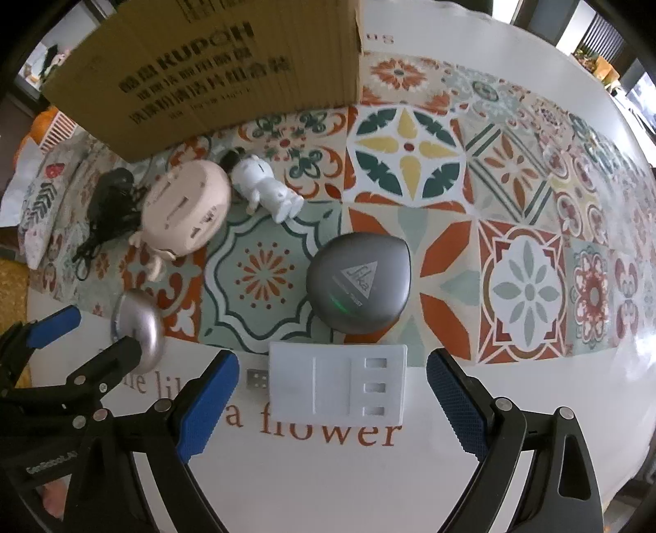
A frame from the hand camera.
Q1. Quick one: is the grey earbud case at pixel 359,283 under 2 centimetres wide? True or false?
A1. False

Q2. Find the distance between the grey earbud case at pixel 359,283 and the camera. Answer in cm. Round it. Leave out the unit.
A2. 12

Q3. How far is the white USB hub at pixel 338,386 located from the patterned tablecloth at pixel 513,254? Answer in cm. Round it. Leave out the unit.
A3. 15

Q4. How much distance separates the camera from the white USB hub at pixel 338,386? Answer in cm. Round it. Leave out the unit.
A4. 13

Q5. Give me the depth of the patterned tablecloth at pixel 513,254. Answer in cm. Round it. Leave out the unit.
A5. 14

